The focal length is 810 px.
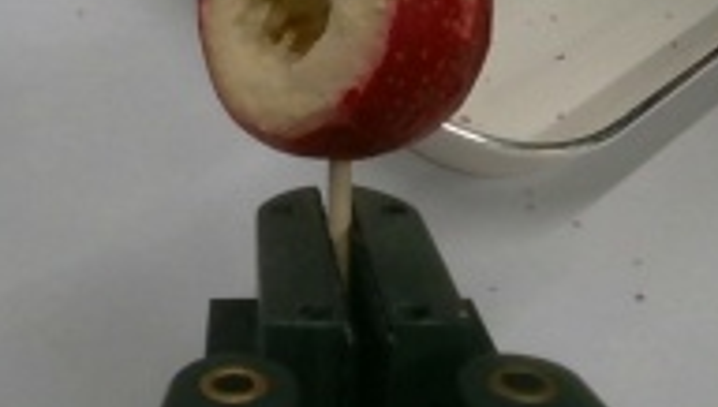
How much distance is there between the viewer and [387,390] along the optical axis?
0.076 metres

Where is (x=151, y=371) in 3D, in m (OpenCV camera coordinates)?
(-0.035, 0.028, 0.131)

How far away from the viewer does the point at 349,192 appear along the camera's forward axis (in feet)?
0.309

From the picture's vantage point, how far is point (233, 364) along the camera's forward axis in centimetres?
7.3

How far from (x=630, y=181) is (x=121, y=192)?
0.103 meters

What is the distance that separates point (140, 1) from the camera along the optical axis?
0.174m

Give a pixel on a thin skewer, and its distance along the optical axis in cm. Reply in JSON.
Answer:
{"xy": [342, 199], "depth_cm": 9.4}

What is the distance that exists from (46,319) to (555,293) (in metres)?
0.092

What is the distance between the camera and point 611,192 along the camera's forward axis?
173 mm

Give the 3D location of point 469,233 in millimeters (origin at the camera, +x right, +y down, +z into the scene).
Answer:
(20, 6, 160)

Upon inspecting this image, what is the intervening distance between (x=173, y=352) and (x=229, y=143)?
0.045 metres

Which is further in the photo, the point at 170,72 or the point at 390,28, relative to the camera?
the point at 170,72

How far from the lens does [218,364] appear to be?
0.073 m

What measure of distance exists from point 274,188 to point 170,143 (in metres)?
0.022

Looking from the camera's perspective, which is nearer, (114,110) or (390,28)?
(390,28)

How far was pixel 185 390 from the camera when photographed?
0.068 meters

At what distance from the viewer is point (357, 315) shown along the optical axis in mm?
88
